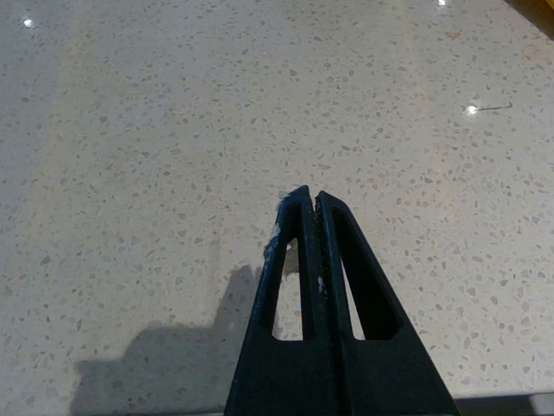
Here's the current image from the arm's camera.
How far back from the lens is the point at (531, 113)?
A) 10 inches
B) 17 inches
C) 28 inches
A) 10 inches
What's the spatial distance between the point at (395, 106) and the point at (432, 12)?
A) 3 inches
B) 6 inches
A) 3 inches
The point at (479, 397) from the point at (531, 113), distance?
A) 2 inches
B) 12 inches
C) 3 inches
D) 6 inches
D) 6 inches
